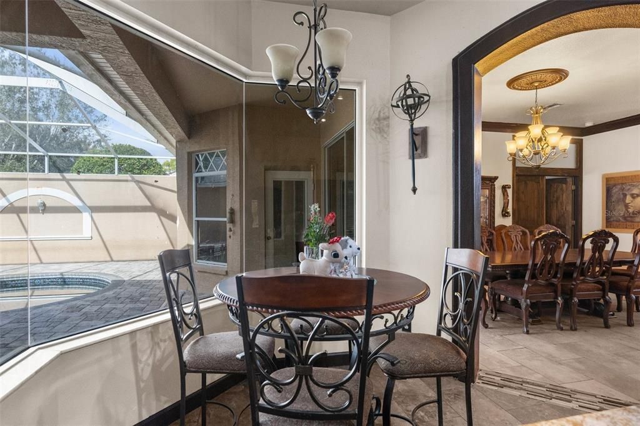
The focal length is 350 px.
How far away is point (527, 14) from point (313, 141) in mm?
1678

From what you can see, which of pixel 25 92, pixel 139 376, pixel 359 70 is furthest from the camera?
pixel 359 70

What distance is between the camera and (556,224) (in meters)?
6.92

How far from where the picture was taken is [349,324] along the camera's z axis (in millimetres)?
2250

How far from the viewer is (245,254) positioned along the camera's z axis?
278 cm

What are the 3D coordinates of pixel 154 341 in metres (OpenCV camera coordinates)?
(-0.95, 0.74, 1.99)

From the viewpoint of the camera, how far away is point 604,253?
4.59 metres

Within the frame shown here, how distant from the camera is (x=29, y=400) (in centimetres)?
139

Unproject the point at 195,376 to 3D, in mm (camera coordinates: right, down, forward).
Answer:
(-799, 1053, 2230)

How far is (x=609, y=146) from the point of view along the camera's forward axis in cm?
632

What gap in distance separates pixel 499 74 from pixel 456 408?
369cm

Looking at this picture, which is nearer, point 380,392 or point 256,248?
point 380,392

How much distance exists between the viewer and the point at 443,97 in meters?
2.60

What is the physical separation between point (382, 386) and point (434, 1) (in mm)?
2882

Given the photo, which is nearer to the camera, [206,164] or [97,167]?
[97,167]

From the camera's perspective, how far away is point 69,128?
5.75ft

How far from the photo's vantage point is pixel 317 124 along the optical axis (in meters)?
2.94

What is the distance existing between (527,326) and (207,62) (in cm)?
390

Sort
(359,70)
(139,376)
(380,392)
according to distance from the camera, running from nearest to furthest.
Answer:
1. (139,376)
2. (380,392)
3. (359,70)

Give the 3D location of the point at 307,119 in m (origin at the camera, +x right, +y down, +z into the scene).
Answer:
(-0.11, -0.79, 2.92)

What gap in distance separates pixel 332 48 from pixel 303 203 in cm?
149

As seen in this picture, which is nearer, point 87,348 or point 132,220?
point 87,348

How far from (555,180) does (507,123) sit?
1743mm
